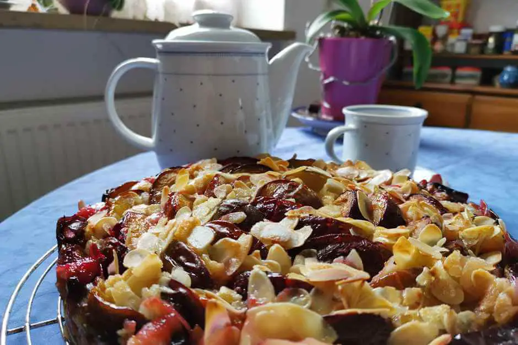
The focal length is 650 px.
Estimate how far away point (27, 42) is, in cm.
110.2
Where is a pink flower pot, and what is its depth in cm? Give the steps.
Position in the image: (351, 70)
Edge pixels: (327, 119), (369, 38)
Apparent span = sqrt((369 - 327)^2 + (119 - 38)^2) = 91 px
True span ≈ 14.5 cm
Depth = focal length * true span / apparent span = 650 * 14.5 / 91 = 103.6 cm
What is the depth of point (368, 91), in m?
1.068
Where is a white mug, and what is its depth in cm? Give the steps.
Position in the image: (379, 136)
Edge pixels: (325, 138), (419, 133)
Apparent span = sqrt((419 - 325)^2 + (138 - 133)^2) = 94 px
True span ≈ 10.5 cm
Depth = focal length * true span / apparent span = 650 * 10.5 / 94 = 72.6 cm
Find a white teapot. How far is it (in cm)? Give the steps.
Position in the image: (212, 93)
Edge pixels: (111, 119), (309, 50)
Apparent span = sqrt((309 - 111)^2 + (119 - 50)^2) = 210 px
True span ≈ 22.3 cm
Depth = focal length * true span / apparent span = 650 * 22.3 / 210 = 69.0 cm
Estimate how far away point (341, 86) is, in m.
1.059
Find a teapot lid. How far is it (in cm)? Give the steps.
Position in the image: (211, 29)
Edge pixels: (172, 31), (260, 39)
Apparent span = sqrt((260 - 172)^2 + (39 - 31)^2) = 88 px
True span ≈ 9.6 cm
Depth = focal length * true span / apparent span = 650 * 9.6 / 88 = 70.9 cm
